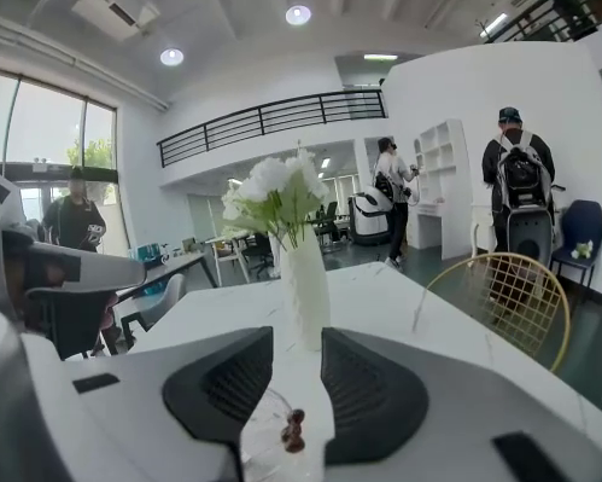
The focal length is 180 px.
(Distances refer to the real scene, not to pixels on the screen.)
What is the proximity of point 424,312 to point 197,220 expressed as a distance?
6.562m

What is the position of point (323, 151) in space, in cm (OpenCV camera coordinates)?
(57.2, -221.1, 424.6)

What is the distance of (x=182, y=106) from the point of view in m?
3.749

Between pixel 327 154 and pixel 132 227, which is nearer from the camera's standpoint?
pixel 132 227

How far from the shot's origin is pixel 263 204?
210 mm

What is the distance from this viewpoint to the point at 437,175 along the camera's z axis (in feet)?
7.872

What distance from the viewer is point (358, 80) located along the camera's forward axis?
189.42 inches

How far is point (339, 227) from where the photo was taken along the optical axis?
399.9 centimetres

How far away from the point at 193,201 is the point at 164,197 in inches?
50.39

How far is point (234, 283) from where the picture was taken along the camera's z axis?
2.755 metres

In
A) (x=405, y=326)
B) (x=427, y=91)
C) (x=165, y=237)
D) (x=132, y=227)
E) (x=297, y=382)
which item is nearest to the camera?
(x=297, y=382)

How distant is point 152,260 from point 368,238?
3.235 metres

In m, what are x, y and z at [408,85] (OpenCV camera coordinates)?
(1.921, -2.771, 2.391)

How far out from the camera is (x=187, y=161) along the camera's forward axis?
155.45 inches

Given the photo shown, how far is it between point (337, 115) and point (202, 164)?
343.1 centimetres

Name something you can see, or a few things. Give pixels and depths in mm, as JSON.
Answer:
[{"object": "white flower vase", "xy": [305, 286], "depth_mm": 261}]

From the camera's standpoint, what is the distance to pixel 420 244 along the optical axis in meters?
2.622

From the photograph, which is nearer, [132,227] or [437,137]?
[437,137]
